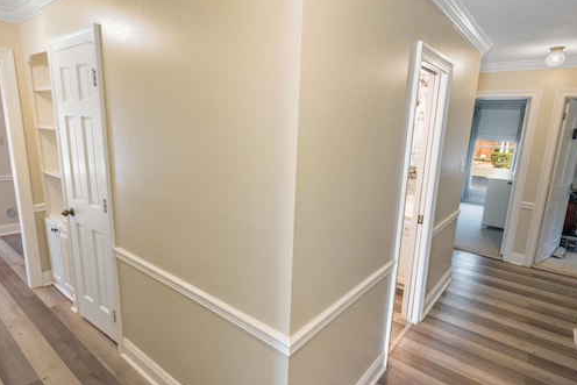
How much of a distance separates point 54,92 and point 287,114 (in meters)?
2.11

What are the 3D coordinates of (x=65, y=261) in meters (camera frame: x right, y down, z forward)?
(-1.92, 0.60, 2.74)

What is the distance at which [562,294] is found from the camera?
3.18 meters

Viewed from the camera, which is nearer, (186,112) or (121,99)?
(186,112)

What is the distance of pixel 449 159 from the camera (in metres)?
2.59

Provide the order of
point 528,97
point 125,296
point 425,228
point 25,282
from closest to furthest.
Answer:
point 125,296, point 425,228, point 25,282, point 528,97

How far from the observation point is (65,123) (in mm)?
2239

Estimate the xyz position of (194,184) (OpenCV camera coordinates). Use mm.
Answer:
(-420, -35, 1427)

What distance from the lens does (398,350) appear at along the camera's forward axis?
228cm

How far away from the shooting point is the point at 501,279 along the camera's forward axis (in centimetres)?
347

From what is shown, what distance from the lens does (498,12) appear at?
85.2 inches

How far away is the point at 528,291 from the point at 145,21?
13.3ft

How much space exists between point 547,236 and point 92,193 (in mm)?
4986

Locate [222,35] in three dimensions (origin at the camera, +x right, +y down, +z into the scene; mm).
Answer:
(-248, -594, 1211)

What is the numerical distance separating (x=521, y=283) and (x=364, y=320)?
2687 mm

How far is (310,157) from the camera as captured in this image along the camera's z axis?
1.13m

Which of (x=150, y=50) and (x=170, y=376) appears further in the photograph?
(x=170, y=376)

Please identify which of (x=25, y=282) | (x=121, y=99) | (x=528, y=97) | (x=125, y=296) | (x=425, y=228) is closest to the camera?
(x=121, y=99)

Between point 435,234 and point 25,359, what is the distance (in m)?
3.09

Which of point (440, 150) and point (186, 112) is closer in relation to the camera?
point (186, 112)

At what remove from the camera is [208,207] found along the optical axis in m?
1.38

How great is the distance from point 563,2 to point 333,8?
6.18 ft

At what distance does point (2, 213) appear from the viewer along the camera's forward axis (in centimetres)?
434
